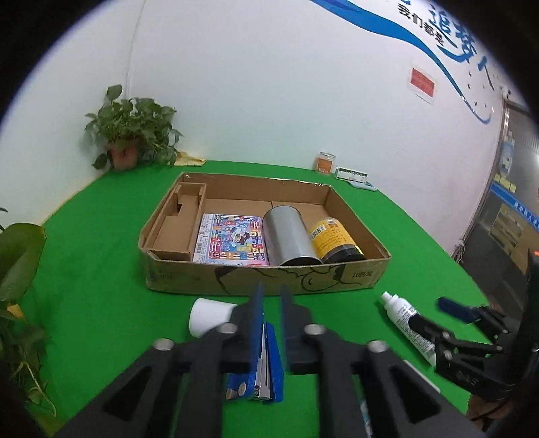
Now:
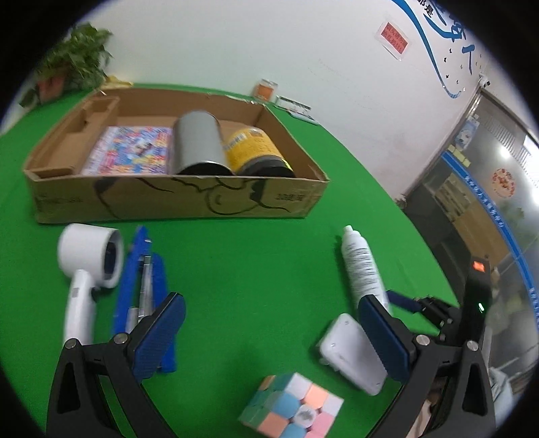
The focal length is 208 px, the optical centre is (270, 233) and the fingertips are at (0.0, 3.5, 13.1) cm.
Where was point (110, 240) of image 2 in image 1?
[234, 314]
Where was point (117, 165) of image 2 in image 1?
[224, 251]
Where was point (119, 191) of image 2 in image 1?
[235, 277]
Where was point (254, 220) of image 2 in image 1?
[335, 294]
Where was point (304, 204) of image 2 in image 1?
[373, 278]
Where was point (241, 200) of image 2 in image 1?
[326, 280]
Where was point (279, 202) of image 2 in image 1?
[354, 279]
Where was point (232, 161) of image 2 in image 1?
[317, 249]
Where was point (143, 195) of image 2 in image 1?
[254, 280]
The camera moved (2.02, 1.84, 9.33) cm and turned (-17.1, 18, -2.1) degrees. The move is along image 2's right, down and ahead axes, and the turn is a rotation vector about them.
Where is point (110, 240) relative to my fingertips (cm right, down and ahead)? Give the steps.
Match in image 1: (234, 314)
Lens distortion: too large to triangulate
Depth by eye ≈ 14.6 cm
Right of the camera ≈ -14.4 cm
Down from the camera ≈ 0.6 cm
From the fingertips = (right, down, depth) − fingertips = (-14.4, 0.6, 14.6) − (0.0, 3.5, 13.1) = (-14.4, -2.9, 1.5) cm
Between the fingers? no
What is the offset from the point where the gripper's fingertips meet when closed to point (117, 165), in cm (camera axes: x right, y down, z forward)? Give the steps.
Match in image 1: (224, 251)
Lens distortion: too large to triangulate
Depth by eye ≈ 21.1 cm
Right of the camera ≈ -20.4 cm
Down from the camera ≈ -9.1 cm
From the fingertips = (right, down, depth) − fingertips = (-20.4, -9.1, 21.1) − (0.0, 3.5, 13.1) = (-20.4, -12.6, 8.0) cm
Between the fingers? no
